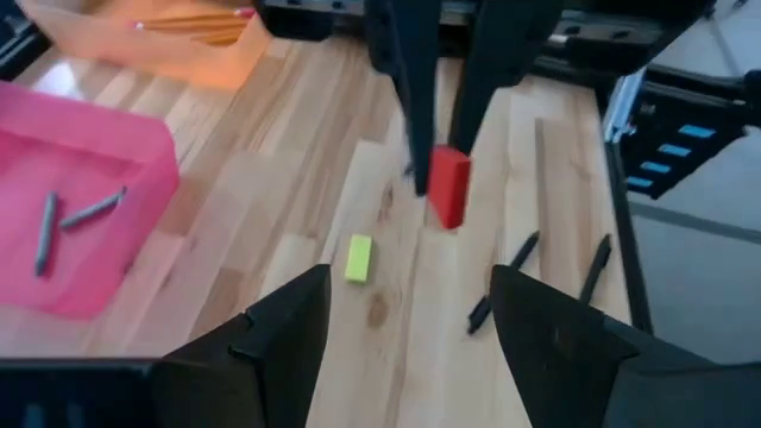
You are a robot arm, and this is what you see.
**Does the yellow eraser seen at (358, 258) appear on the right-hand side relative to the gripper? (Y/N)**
N.

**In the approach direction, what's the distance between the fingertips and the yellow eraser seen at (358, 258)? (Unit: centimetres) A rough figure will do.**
Around 25 centimetres to go.

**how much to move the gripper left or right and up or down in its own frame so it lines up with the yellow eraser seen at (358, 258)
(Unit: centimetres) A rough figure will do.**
Move the gripper 4 centimetres left and 11 centimetres down.

